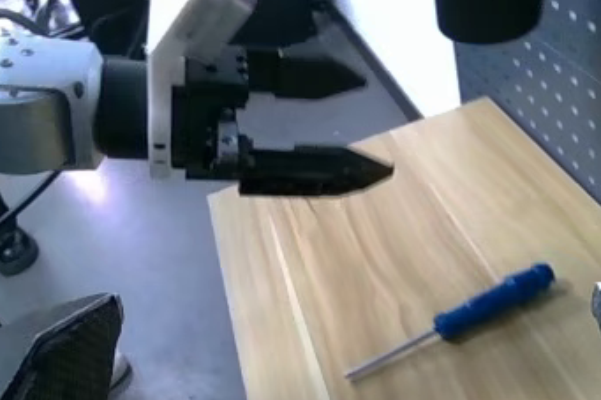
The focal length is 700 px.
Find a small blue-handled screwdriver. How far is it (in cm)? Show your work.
Pixel: (529, 284)
Edges: (349, 378), (552, 271)
Span in pixels = sqrt((552 - 349)**2 + (378 - 271)**2) = 229 px
True span ~ 15.3 cm
Distance = focal length * true span / span in pixels = 700 * 15.3 / 229 = 46.8 cm
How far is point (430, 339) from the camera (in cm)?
46.5
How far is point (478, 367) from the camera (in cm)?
43.6
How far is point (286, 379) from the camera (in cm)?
47.8
